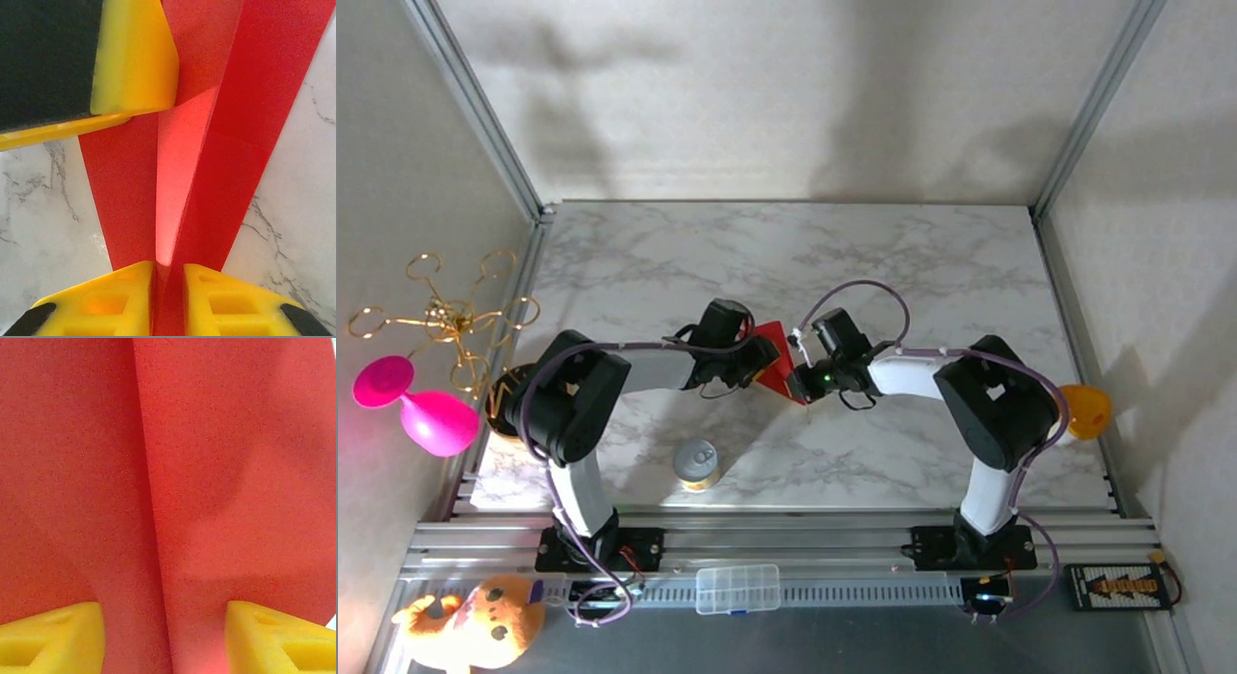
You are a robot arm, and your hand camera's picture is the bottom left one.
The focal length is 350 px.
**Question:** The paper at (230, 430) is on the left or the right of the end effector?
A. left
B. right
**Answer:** B.

